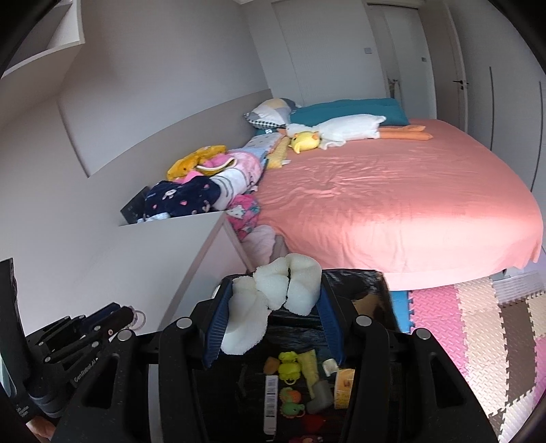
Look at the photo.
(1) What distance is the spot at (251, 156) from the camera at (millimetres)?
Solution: About 1036 millimetres from the camera.
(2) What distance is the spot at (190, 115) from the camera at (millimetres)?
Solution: About 977 millimetres from the camera.
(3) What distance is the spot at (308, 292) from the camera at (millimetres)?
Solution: About 111 millimetres from the camera.
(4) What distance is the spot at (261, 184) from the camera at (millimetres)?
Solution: About 1100 millimetres from the camera.
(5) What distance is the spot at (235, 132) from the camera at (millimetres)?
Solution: About 1457 millimetres from the camera.
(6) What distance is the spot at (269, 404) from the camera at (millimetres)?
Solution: About 330 millimetres from the camera.
